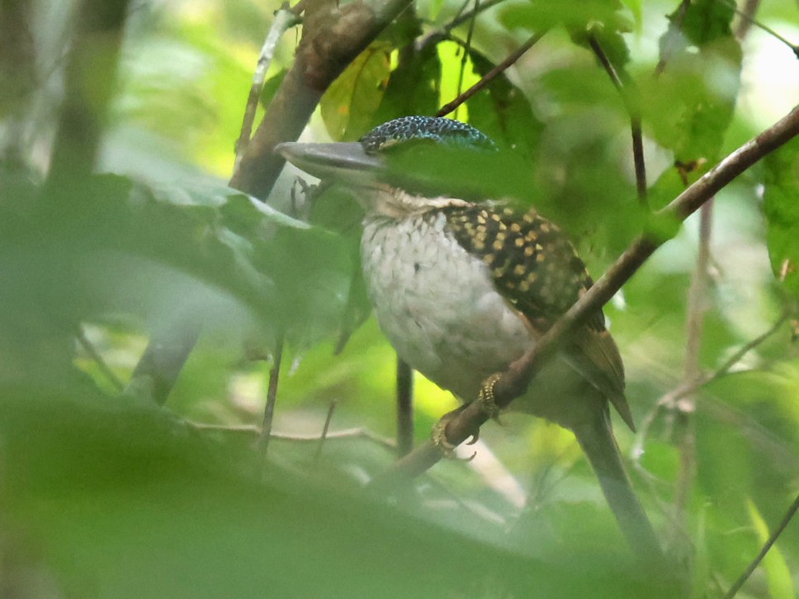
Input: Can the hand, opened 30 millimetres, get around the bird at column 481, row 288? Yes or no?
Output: no
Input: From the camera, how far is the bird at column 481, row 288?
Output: 20.7 inches
